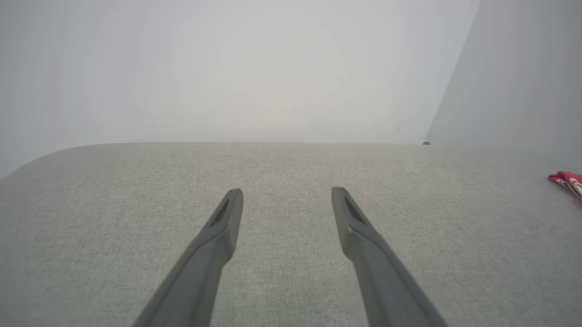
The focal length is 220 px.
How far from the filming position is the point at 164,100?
53.5cm

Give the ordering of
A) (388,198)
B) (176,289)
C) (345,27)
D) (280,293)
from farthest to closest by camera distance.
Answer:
(345,27) → (388,198) → (280,293) → (176,289)

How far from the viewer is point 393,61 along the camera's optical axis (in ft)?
1.847

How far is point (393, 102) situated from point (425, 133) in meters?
0.171

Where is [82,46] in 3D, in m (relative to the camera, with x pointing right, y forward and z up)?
(-0.443, 0.456, 0.232)

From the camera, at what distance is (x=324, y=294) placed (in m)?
0.173

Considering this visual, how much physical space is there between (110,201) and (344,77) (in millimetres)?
534

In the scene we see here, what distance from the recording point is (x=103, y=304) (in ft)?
0.527

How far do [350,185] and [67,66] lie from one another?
642 mm

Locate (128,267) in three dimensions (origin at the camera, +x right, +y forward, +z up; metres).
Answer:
(-0.139, 0.186, -0.097)

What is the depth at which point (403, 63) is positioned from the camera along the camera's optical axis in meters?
0.568

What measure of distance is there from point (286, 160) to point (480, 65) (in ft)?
1.998

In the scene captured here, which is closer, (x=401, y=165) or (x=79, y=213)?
(x=79, y=213)

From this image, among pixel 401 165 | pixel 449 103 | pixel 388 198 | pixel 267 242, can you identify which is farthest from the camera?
pixel 449 103

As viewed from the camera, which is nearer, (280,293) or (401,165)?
(280,293)

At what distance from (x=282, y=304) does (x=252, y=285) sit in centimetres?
2.9

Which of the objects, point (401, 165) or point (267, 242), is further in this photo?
point (401, 165)

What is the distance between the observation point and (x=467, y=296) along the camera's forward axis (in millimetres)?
177

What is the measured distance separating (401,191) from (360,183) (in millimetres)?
51

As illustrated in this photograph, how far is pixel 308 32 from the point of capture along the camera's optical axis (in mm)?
506

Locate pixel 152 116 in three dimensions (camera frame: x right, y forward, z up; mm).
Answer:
(-343, 551, 95)

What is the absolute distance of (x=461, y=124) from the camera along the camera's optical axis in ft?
2.149

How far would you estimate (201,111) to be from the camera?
0.561m
